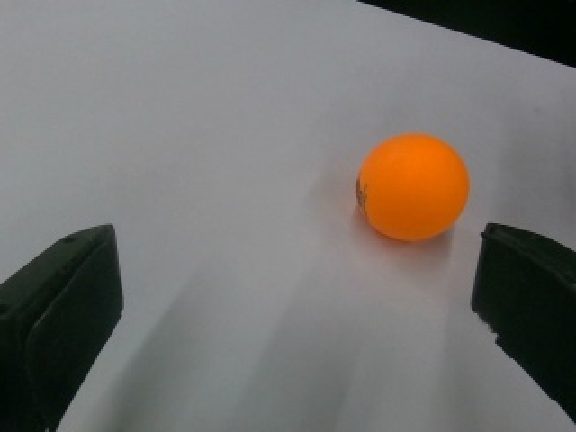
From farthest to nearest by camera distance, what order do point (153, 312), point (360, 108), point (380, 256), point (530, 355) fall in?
point (360, 108)
point (380, 256)
point (153, 312)
point (530, 355)

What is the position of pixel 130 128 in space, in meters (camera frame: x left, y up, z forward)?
(0.075, 0.041, 0.180)

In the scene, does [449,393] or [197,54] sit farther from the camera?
[197,54]

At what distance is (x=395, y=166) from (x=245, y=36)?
0.564 ft

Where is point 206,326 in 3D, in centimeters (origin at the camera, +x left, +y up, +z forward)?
(2.6, -3.6, 12.3)

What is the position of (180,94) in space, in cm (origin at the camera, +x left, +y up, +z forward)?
(5.7, 6.5, 20.5)

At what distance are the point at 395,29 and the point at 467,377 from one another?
265 mm

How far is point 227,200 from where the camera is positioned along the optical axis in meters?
0.161

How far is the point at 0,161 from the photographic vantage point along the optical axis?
15.2 cm

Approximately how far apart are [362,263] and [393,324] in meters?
0.025

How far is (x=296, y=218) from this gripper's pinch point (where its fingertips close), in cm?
4.8

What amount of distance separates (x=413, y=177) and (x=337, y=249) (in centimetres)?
3.9

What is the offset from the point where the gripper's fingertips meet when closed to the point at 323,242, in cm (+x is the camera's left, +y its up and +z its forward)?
(-1.3, -0.3, 4.2)

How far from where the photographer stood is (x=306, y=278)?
5.62 inches

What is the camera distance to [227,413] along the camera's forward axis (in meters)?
0.108

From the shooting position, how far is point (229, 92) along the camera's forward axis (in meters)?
0.213

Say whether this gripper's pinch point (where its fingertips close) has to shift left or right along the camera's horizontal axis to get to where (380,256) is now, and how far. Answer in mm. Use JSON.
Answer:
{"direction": "right", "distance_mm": 36}

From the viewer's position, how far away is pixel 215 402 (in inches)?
4.30

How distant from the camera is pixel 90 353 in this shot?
0.233 feet

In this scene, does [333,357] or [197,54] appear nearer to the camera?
[333,357]

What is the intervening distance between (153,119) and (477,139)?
0.173 m

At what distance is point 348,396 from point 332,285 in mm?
38

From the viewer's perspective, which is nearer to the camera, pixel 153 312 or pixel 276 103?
pixel 153 312

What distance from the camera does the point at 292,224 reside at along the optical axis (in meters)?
0.159

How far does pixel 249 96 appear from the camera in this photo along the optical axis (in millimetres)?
214

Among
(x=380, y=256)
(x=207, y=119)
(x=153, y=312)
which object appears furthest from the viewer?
(x=207, y=119)

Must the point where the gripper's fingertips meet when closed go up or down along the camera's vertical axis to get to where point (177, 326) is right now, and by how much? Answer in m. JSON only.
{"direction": "down", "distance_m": 0.028}
